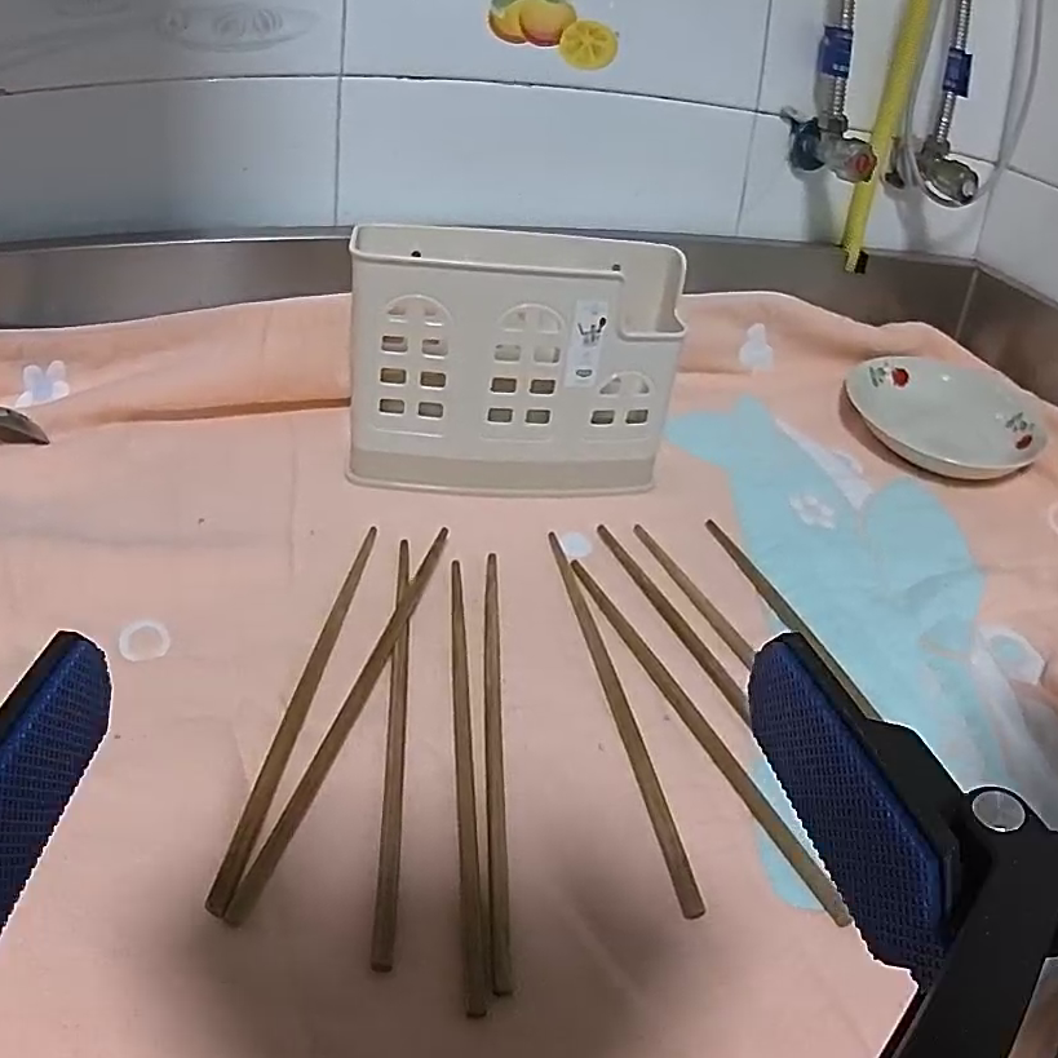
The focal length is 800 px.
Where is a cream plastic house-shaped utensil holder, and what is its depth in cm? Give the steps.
Position in the image: (510, 359)
Edge pixels: (351, 354), (677, 370)
Size in the image = √((677 − 351)² + (370 − 354)²) = 326 px
Real size ≈ 18.7 cm
Distance = focal length × real size ÷ size in the image = 800 × 18.7 ÷ 326 = 45.9 cm
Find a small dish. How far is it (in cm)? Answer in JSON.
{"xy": [948, 417], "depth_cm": 58.0}
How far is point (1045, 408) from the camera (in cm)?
53.1
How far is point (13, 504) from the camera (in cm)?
41.7
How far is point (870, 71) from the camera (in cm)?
56.5
